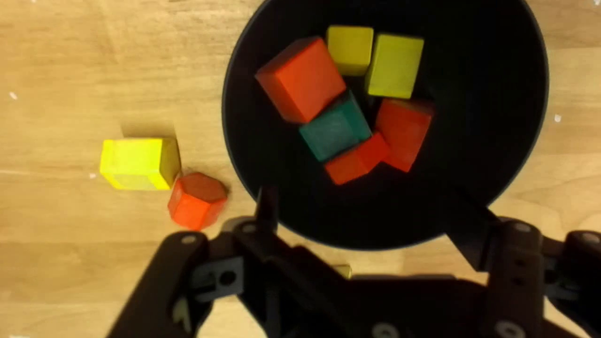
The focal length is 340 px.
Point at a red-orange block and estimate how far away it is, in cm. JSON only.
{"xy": [199, 195], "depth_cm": 24.8}
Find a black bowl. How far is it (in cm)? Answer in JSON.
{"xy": [482, 76], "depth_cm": 20.6}
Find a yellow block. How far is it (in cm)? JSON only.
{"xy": [138, 160], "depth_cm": 23.2}
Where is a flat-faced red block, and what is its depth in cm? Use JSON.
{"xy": [301, 81], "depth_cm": 19.7}
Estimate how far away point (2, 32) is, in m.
0.230
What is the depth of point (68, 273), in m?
0.325
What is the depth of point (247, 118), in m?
0.208
